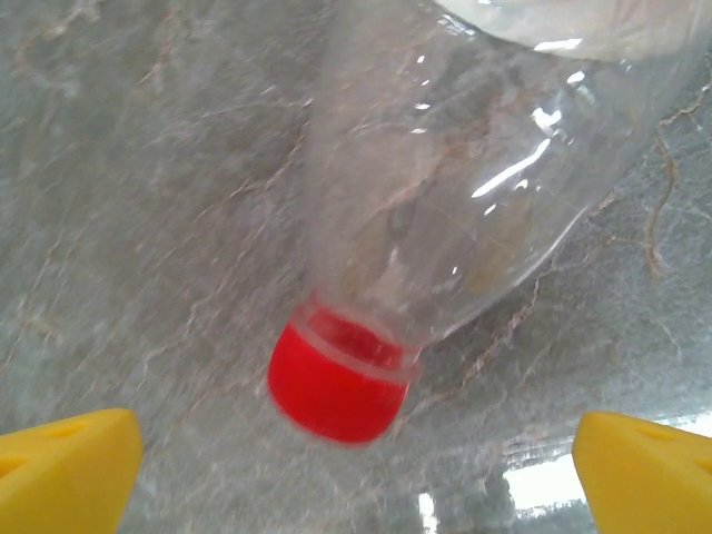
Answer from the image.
### For alignment with the bottle at (463, 144), would you move the gripper left or right?
right

### How far are you from the red cap at (323, 384)? Measure from the fingertips.
15 millimeters

### What depth does the camera see the bottle at (463, 144) at?
120 millimeters

